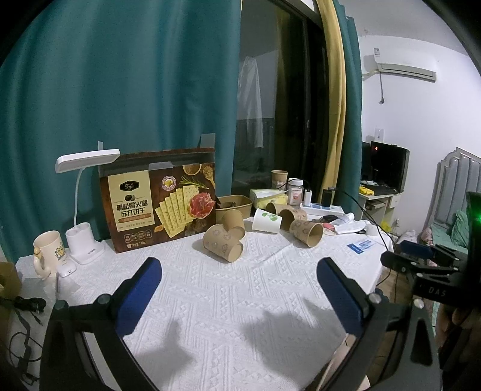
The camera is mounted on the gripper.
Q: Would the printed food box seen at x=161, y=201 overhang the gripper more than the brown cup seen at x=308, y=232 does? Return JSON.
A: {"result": "yes"}
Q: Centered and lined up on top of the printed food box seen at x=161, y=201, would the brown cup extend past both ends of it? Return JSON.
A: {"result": "no"}
